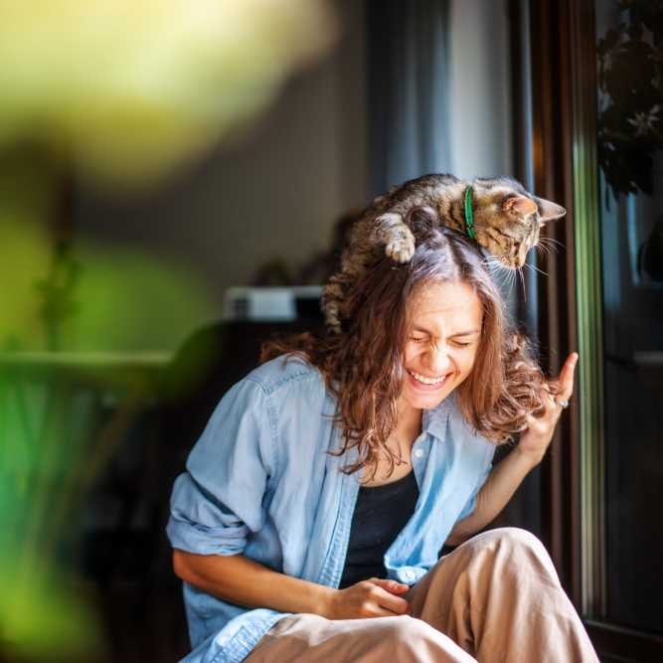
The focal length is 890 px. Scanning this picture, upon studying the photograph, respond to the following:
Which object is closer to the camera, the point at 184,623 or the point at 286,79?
the point at 184,623

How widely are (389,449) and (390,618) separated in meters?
0.33

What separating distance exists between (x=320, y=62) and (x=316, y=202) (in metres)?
0.65

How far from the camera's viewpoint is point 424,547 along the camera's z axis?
1.28 meters

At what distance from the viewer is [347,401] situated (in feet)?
4.00

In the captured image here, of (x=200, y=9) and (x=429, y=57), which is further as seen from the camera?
(x=200, y=9)

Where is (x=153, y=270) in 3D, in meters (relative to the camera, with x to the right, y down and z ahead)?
(-0.92, -0.31, 4.60)

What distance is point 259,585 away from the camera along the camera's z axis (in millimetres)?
1172

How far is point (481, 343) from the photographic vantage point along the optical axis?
1259 mm

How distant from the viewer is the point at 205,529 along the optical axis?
1.18 meters

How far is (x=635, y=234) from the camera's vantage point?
61.5 inches

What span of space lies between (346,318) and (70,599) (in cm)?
177

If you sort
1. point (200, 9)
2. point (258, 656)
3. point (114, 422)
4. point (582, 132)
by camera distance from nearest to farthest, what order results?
point (258, 656) → point (582, 132) → point (114, 422) → point (200, 9)

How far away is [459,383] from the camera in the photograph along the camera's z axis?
1.29 meters

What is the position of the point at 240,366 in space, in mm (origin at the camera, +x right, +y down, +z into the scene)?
(-204, 78, 1989)

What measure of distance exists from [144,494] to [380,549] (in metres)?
2.10

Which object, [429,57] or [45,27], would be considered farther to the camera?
[45,27]

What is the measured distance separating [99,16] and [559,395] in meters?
3.72

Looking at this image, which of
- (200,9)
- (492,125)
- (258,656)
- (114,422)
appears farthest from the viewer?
(200,9)

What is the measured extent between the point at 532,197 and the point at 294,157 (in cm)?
289

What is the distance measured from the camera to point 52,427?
312 cm

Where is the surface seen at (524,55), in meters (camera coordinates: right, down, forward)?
(0.39, -0.56, 1.79)

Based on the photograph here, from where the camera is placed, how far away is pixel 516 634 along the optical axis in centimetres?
106
